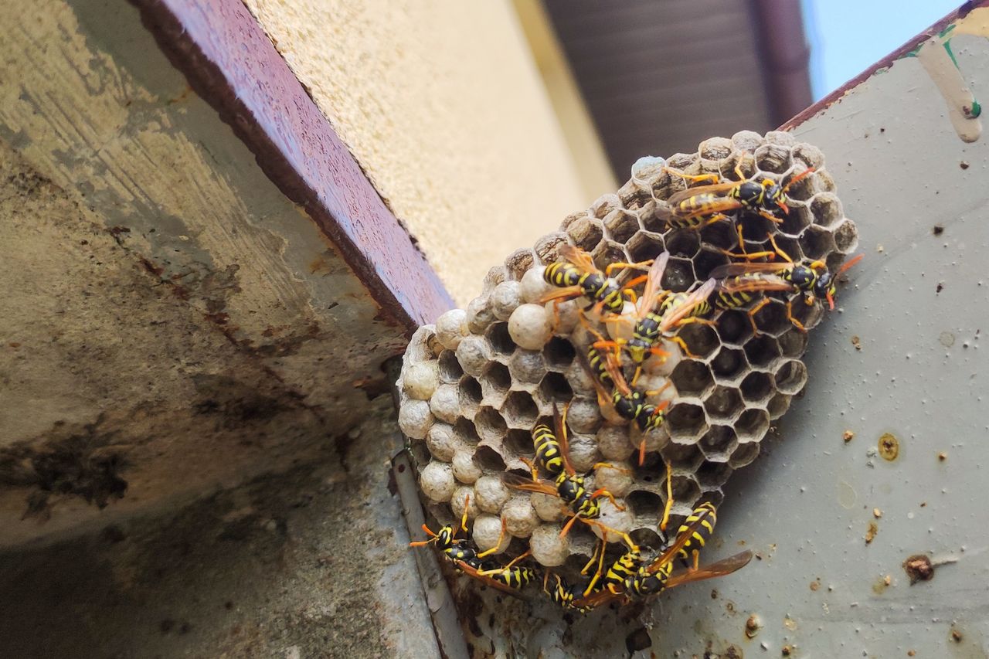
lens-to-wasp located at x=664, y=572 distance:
12 cm
